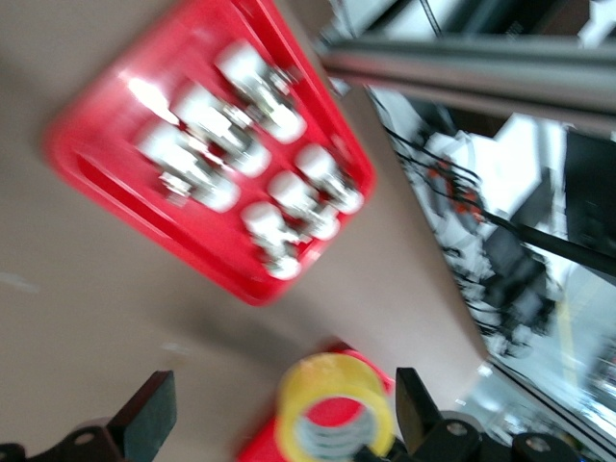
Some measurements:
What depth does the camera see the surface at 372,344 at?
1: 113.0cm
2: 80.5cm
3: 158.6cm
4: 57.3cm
2: 80.5cm
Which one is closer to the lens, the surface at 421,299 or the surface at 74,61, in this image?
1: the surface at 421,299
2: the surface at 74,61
2: the surface at 74,61
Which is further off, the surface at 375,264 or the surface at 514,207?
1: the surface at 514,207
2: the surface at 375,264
1: the surface at 514,207
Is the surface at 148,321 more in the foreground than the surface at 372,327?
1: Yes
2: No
1: Yes
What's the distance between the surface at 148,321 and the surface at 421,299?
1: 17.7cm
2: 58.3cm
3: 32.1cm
2: 58.3cm
